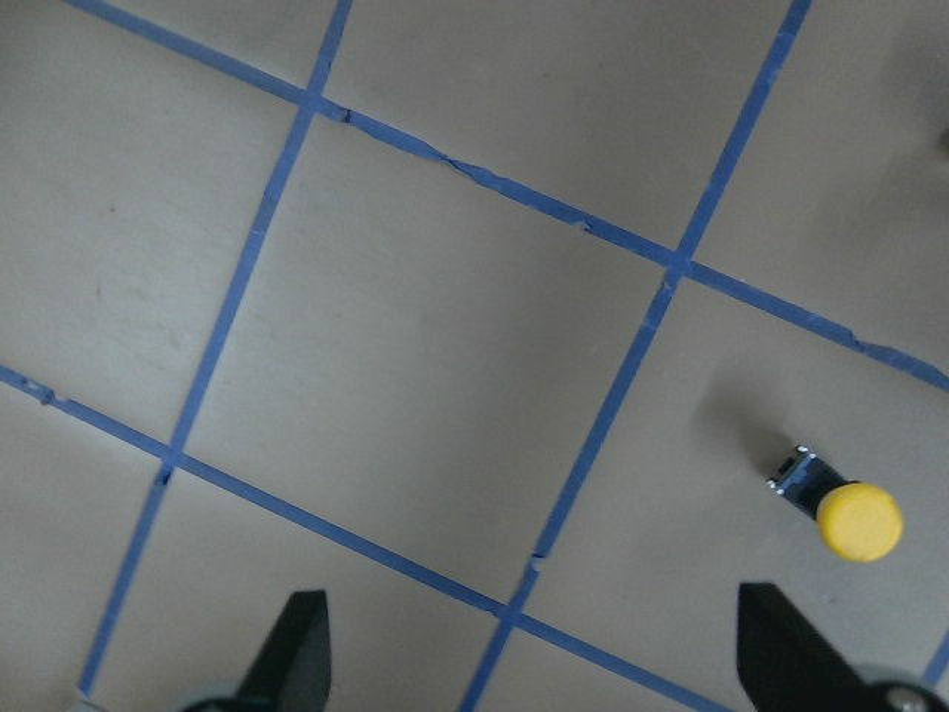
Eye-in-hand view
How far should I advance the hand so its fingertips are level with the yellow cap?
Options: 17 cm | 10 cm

17 cm

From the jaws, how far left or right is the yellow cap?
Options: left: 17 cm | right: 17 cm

right: 17 cm

